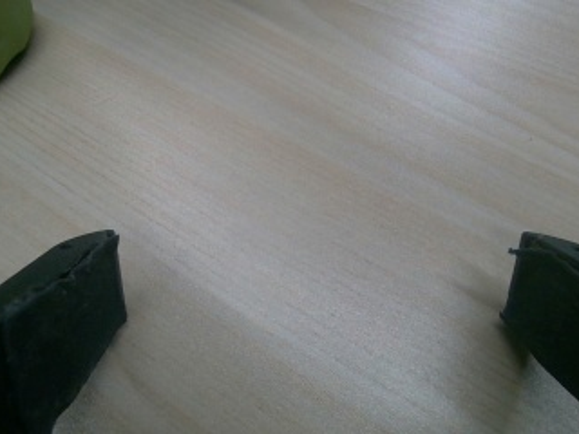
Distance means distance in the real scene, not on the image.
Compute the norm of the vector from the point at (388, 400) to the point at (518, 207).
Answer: 67 mm.
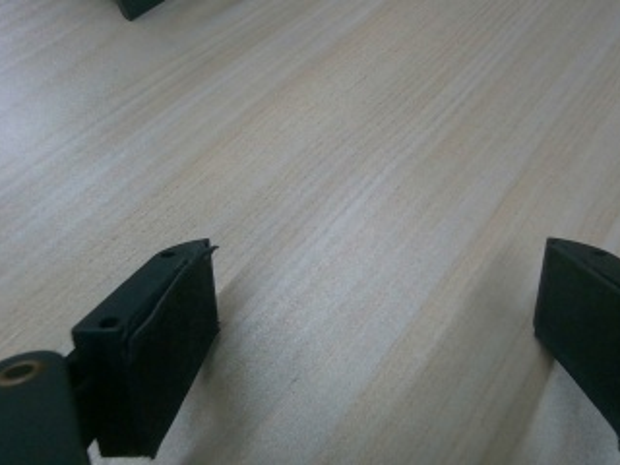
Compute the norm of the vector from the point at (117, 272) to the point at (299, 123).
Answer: 70 mm.
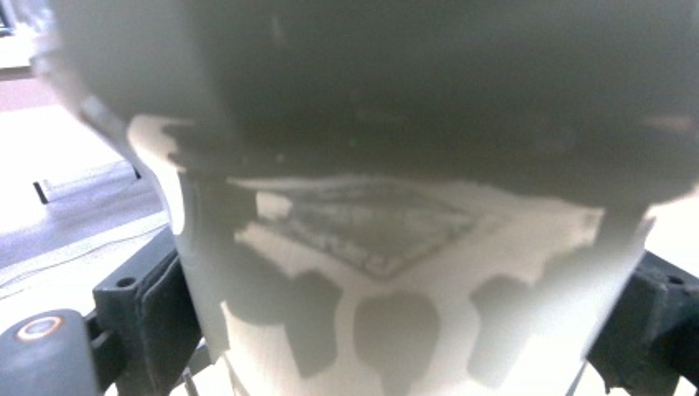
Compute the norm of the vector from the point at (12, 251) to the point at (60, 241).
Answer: 157 mm.
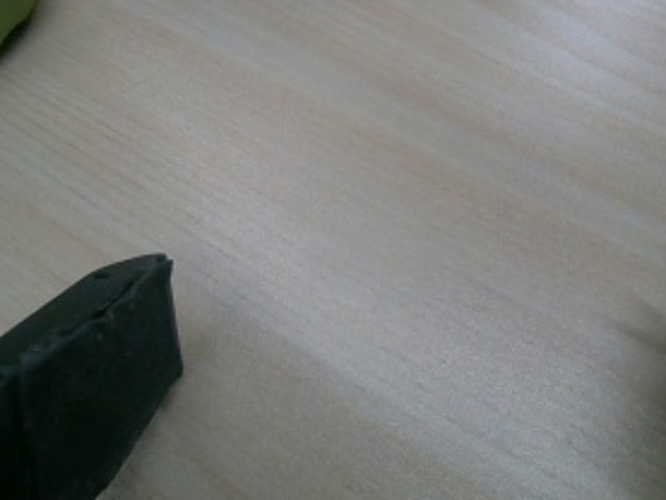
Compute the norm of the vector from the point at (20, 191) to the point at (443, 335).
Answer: 97 mm.
